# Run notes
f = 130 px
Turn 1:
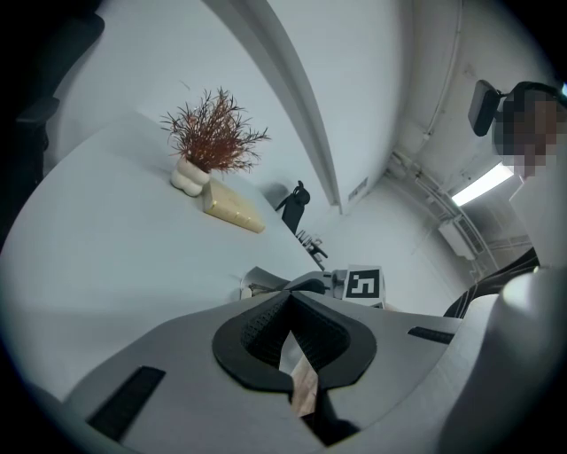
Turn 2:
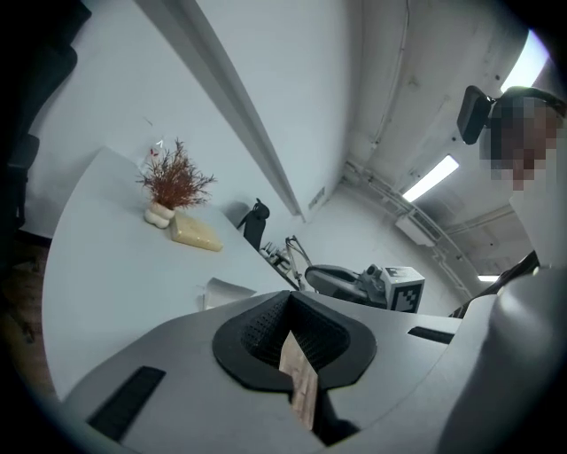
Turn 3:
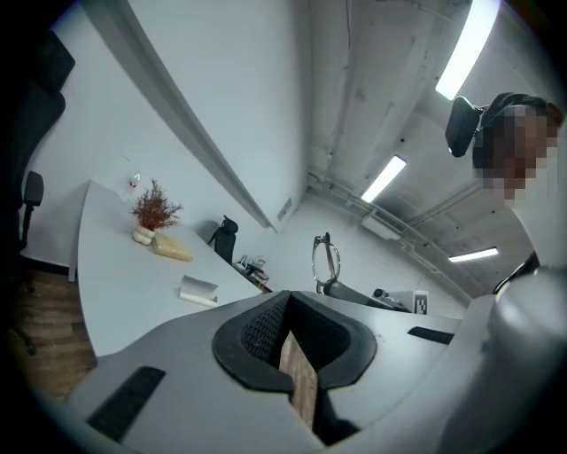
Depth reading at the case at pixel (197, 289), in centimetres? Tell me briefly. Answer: Around 47.6 cm.
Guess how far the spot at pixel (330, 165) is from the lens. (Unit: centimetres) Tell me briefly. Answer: Maybe 264.6 cm.
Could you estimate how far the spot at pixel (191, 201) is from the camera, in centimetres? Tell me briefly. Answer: About 113.7 cm from the camera.
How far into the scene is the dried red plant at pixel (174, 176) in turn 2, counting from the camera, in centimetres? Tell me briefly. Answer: About 31.4 cm from the camera.
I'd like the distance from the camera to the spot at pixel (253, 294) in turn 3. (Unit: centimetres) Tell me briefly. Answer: Its depth is about 84.2 cm.
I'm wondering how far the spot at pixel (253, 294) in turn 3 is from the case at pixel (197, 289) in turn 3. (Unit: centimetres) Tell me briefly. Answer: Estimated: 44.3 cm.
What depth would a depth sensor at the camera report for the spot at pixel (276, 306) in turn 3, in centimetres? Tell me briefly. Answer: Approximately 8.6 cm.
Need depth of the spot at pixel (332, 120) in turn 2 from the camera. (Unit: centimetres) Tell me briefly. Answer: It's 135.5 cm away.
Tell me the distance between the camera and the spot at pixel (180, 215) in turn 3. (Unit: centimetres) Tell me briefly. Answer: The depth is 108.5 cm.
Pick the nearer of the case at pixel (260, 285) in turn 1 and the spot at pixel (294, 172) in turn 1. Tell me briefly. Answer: Closer: the case at pixel (260, 285) in turn 1
